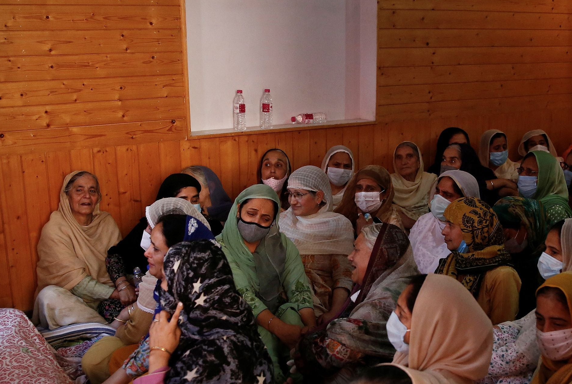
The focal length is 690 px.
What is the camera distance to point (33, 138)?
4.35 m

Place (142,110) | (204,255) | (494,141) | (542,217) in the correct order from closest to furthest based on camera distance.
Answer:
(204,255) → (542,217) → (142,110) → (494,141)

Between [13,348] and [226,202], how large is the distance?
1966 millimetres

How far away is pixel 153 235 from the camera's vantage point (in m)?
2.87

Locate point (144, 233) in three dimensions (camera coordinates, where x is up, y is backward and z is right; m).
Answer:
(-0.20, -3.32, -0.67)

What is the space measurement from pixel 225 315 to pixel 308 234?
184 cm

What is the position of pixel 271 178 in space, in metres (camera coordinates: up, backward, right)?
(0.10, -5.10, -0.10)

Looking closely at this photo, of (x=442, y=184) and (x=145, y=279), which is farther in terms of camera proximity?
(x=442, y=184)

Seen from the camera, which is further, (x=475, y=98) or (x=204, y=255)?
(x=475, y=98)

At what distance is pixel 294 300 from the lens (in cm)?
352

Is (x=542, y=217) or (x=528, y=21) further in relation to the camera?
(x=528, y=21)

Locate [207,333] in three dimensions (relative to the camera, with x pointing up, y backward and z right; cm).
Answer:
(-46, -222, -25)

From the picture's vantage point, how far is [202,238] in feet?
9.48

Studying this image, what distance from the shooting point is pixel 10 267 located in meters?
4.36

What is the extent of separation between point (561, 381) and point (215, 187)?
310 cm

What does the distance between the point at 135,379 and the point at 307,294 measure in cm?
140

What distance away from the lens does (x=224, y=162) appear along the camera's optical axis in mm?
5121

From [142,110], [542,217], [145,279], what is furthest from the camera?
[142,110]

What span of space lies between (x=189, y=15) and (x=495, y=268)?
3.08 meters

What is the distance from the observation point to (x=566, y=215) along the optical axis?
4189 mm

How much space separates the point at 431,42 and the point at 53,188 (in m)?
3.43

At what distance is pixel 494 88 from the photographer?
6.53 m

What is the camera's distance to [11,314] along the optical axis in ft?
11.4
